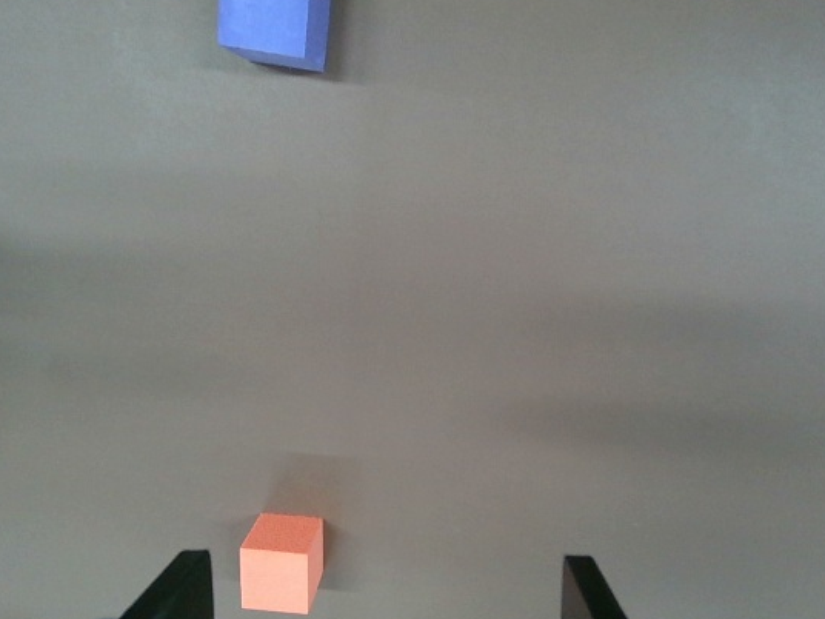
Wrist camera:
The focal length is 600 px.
[request] Was the camera aimed too far right to have the blue block at (271, 16) centred?
A. yes
B. no
[reply] A.
[request] If the robot's rightward approach in the camera view was meant to end in line with the blue block at (271, 16), which error did it make, stopped short or overshot?
A. overshot
B. stopped short
[reply] A.
[request] Suppose the picture is rotated 180 degrees. Which side of the gripper would the orange block at (282, 561) then be on, left or right?
A. right
B. left
[reply] A.
[request] If the photo were mistakenly rotated 180 degrees and then flipped left-to-right, which side of centre would the orange block at (282, 561) be on, left or right?
A. right
B. left
[reply] B.
